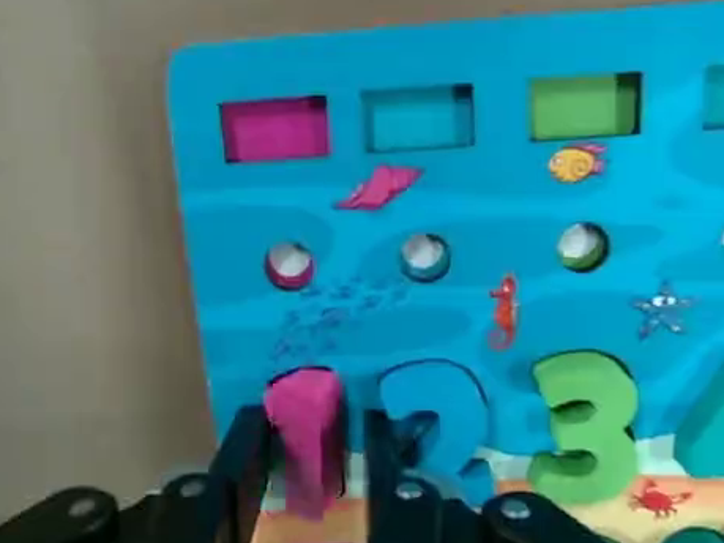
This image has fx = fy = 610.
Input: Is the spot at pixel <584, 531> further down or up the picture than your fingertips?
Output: Down
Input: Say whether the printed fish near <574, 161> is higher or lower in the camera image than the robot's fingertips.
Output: Higher
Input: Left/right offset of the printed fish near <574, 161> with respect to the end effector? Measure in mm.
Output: Right by 62 mm
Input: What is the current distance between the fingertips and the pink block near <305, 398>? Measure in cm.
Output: 1.8 cm
